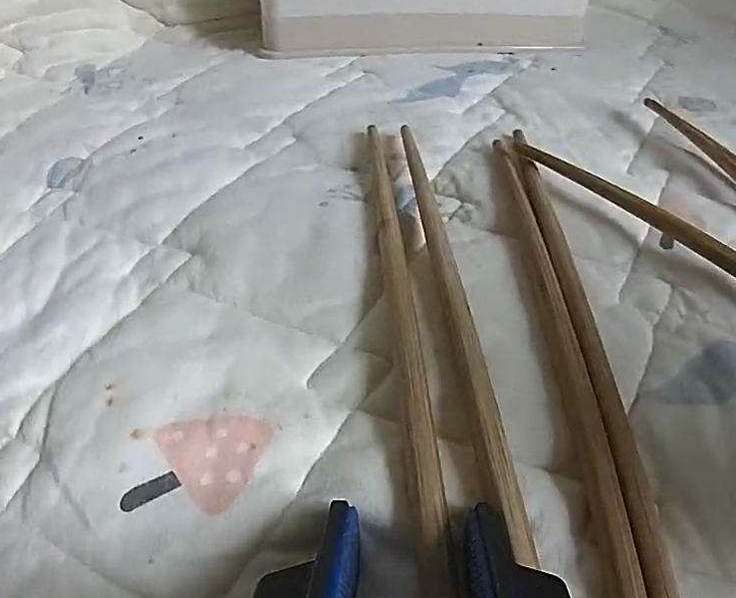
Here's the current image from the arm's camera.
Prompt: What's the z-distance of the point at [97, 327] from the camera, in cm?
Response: 17cm

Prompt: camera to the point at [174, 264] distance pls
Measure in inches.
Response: 7in

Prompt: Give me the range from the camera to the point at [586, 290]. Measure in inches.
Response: 7in

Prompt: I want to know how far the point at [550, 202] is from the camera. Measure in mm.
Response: 200mm

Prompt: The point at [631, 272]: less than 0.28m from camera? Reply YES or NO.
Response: YES

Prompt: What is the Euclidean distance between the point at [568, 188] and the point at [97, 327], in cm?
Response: 17cm

